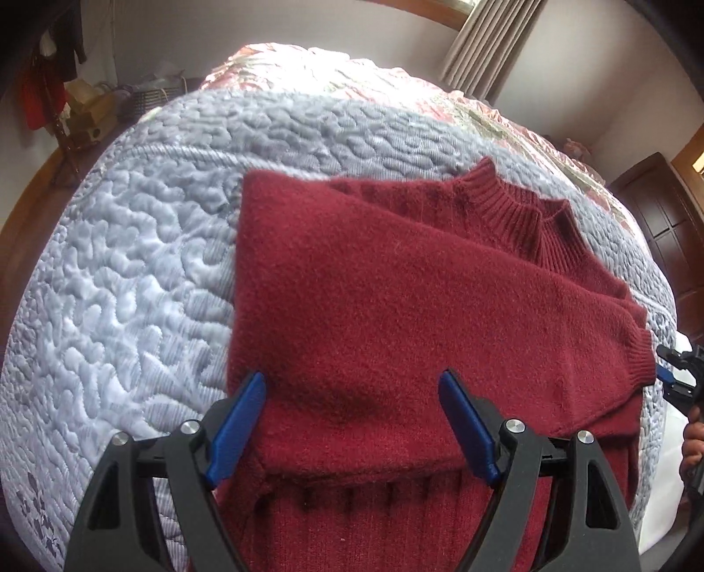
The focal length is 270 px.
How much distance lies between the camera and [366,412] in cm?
12.7

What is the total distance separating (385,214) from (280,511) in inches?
7.27

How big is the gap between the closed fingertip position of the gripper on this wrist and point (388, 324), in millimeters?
34

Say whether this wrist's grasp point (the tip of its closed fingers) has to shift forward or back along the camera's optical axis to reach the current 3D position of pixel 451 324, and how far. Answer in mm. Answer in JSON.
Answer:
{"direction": "forward", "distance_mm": 28}

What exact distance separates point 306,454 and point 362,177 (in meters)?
0.192

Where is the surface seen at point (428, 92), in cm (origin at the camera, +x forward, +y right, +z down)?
(75.3, 28.5, -76.6)

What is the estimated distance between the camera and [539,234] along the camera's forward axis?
7.58 inches

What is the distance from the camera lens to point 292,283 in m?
0.134

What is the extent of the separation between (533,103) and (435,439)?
1.841 meters

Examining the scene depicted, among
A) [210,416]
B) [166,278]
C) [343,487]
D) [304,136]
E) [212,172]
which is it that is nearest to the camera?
[210,416]

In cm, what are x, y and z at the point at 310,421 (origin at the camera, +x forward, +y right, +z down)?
(12.0, -2.0, 5.9)

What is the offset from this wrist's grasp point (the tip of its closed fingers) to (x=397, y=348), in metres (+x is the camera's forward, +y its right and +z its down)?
(0.014, 0.025, -0.008)

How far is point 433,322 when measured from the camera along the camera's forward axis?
0.513 ft

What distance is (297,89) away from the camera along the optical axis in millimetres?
581

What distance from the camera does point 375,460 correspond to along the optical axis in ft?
0.379

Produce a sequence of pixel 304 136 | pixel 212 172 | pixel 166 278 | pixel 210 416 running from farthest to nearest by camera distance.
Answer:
pixel 304 136, pixel 212 172, pixel 166 278, pixel 210 416

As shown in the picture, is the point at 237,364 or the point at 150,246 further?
the point at 150,246

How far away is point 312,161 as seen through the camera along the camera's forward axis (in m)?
0.193

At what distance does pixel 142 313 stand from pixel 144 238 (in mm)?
59

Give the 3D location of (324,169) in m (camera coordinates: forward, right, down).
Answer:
(0.194, -0.021, -0.102)

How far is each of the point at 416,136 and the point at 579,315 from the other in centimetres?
23.2

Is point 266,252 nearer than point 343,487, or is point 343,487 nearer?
point 343,487

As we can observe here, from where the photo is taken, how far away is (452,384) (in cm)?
9.9

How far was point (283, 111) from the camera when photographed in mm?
201

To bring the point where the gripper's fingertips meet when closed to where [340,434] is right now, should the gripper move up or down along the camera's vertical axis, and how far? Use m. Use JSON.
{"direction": "down", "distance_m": 0.031}

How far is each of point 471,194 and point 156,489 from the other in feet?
0.954

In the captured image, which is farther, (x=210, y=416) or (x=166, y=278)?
(x=166, y=278)
